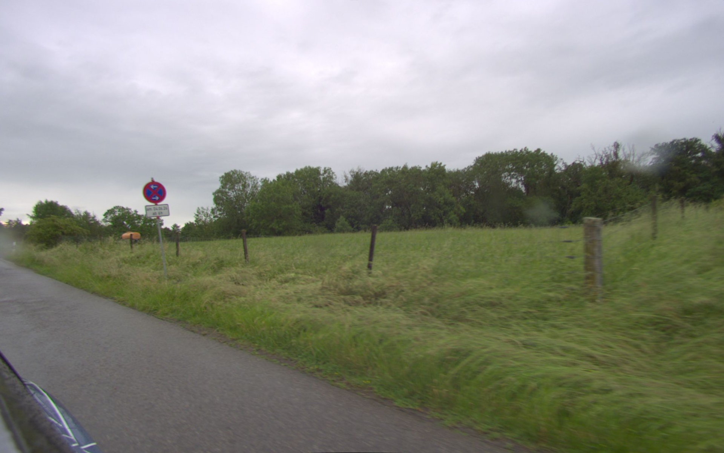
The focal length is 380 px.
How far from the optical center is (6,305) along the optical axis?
8.20 metres

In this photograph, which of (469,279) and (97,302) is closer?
(469,279)

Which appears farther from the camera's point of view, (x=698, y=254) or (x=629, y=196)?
(x=629, y=196)

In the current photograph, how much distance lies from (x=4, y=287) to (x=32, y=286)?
0.70 m

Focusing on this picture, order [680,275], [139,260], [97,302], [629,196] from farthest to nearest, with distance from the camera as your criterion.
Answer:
[629,196] → [139,260] → [97,302] → [680,275]

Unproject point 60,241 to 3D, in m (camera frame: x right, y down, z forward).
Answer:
(-20.13, 1.06, 25.58)

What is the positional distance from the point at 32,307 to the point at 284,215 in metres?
65.4

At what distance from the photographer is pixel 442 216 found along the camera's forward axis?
262 feet

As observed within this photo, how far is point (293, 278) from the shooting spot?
775 cm

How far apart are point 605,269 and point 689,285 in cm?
84

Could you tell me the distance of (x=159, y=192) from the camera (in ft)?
33.7

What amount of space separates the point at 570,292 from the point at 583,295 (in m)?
0.18

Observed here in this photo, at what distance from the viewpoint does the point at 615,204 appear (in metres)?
66.2

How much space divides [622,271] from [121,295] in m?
10.3

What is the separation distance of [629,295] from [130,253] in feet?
54.8

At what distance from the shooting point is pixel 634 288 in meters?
4.63

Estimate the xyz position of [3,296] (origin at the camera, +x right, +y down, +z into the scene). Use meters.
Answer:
(-8.75, 1.73, 9.34)

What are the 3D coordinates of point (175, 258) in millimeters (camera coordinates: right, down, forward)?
(-6550, 1160, 13621)

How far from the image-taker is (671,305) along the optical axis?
4.16 metres

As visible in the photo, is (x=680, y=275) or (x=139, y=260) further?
(x=139, y=260)

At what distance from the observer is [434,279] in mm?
5855

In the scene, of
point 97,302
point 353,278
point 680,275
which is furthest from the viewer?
point 97,302

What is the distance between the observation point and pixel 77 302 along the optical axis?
8.56 meters
